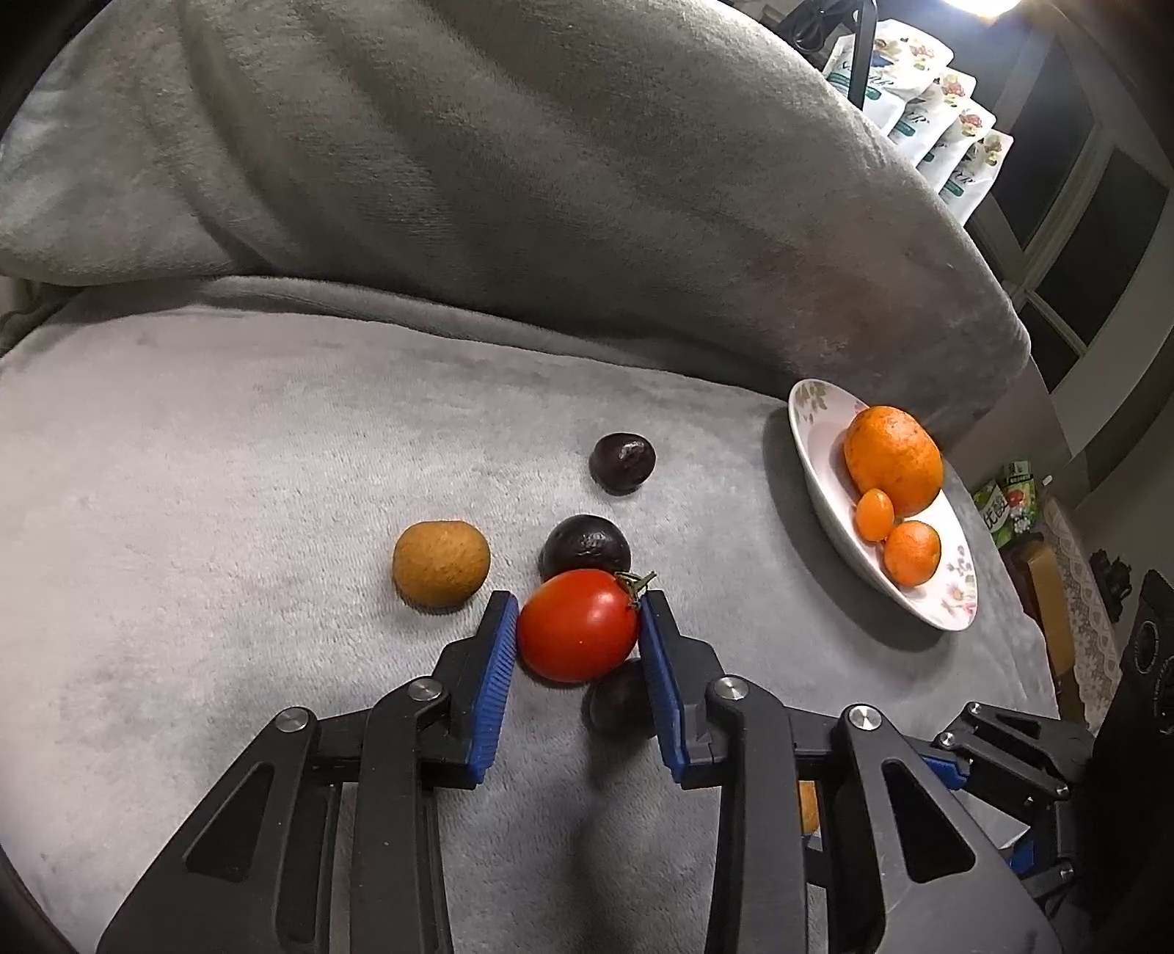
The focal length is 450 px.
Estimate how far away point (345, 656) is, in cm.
10.3
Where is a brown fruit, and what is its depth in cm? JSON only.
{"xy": [442, 558], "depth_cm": 11.3}
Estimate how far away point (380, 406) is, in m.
0.16
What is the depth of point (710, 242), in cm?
17.9
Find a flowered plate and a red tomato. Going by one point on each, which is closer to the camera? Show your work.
Flowered plate: at (821, 409), depth ≈ 25.7 cm
Red tomato: at (577, 624), depth ≈ 11.0 cm
Compare the depths: 11.0 < 25.7
Answer: red tomato
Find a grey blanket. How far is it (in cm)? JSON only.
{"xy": [213, 478], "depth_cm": 11.2}
